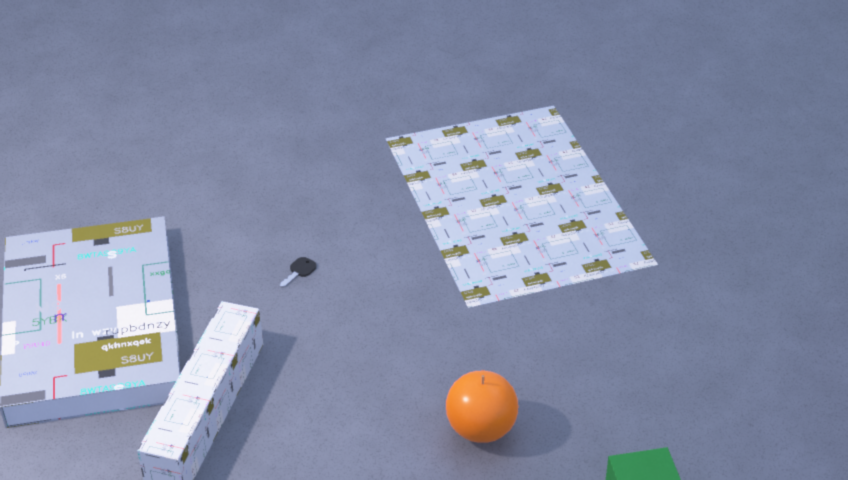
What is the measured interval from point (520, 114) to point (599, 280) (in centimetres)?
29.7

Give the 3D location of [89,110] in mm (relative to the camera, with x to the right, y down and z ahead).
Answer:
(-400, -155, 1690)

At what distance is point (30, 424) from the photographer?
1.318 meters

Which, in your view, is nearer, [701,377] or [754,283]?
[701,377]

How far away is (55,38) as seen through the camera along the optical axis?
1808mm

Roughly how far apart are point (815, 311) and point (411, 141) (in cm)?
49.9

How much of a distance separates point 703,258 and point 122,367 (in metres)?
0.607

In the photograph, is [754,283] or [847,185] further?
[847,185]

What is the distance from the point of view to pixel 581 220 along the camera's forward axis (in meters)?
1.532

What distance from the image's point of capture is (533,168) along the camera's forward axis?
160.0 cm

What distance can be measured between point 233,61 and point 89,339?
524mm

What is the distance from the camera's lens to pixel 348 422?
131.7 cm

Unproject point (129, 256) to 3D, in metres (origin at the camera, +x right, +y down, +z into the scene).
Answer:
(-0.302, 0.017, 1.449)

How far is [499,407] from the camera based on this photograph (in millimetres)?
1261

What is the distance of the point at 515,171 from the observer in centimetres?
159.6

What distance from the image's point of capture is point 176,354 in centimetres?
134.4

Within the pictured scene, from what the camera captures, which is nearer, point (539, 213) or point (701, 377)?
point (701, 377)

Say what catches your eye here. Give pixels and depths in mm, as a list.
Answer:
- book (87, 322): 1377 mm
- box (202, 395): 1275 mm
